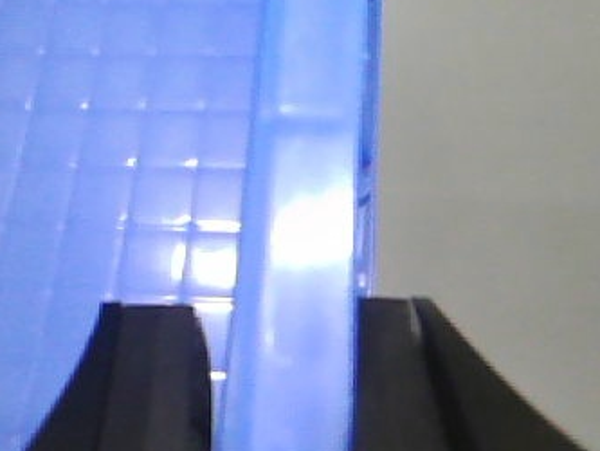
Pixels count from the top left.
From the camera, how far is the spot at pixel (x=312, y=112) in m?
0.139
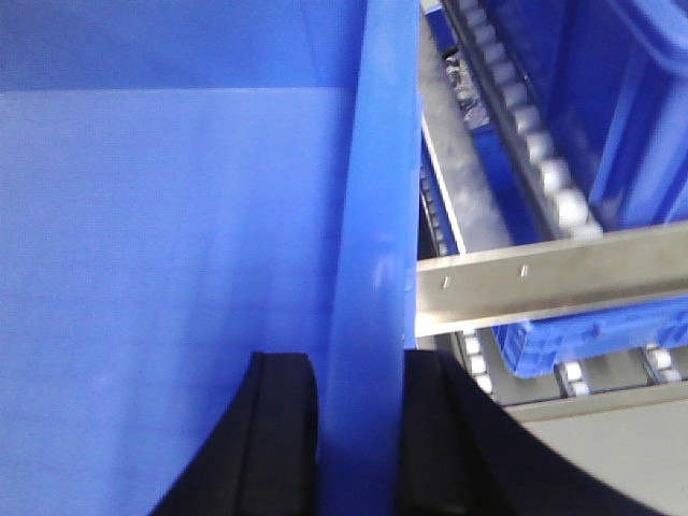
From the camera, how far is the spot at pixel (x=343, y=333) in m?
0.109
